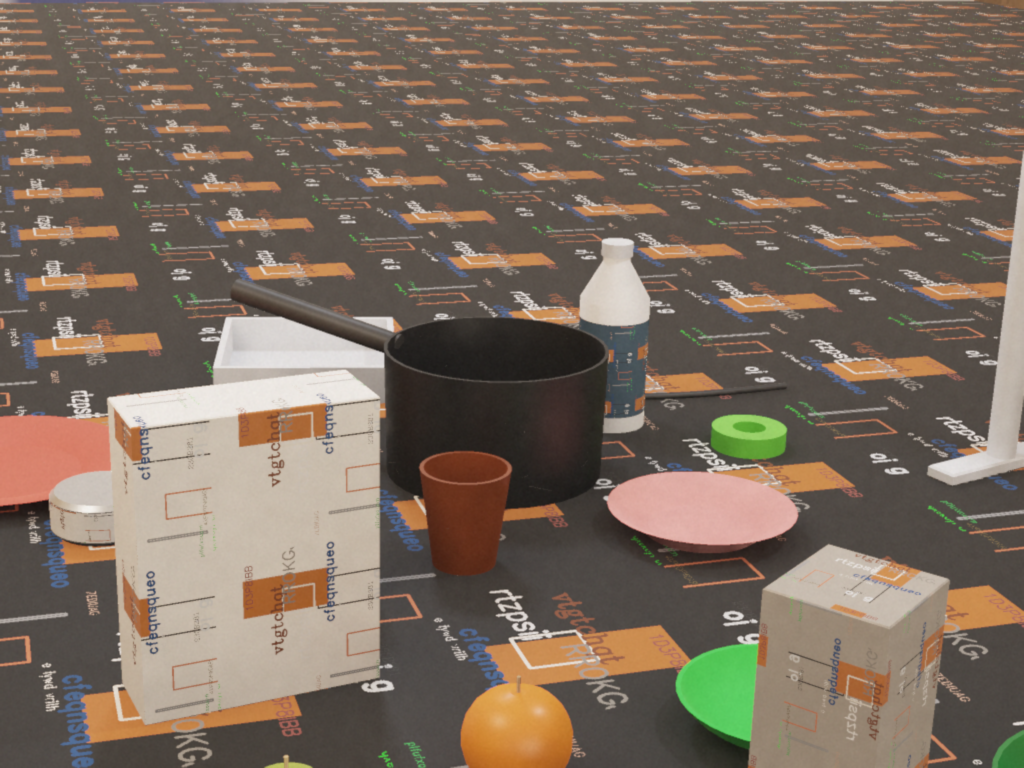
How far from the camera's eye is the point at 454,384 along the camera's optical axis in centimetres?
138.2

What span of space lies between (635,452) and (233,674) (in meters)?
0.578

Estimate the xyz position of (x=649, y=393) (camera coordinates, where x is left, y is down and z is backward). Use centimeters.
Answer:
(-14.1, 1.0, -170.1)

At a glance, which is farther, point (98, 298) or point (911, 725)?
point (98, 298)

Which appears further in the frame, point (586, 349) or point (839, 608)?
point (586, 349)

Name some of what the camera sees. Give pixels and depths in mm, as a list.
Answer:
- plate (702, 510): 1414 mm
- box (246, 541): 1051 mm

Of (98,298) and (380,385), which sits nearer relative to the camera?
(380,385)

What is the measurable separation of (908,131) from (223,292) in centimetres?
179.8

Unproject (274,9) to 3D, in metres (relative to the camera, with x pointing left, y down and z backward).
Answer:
(0.766, -1.208, -5.343)

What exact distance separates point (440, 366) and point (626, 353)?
178 mm

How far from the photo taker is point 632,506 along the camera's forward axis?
139.7cm

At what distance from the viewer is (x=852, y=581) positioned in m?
0.833

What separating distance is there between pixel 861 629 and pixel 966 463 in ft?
2.511

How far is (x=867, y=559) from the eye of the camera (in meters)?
0.859

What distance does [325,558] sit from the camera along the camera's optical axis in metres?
1.080

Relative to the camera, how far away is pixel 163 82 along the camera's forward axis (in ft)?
12.275

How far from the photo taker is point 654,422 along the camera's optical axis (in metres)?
1.637

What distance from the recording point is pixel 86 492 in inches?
52.54
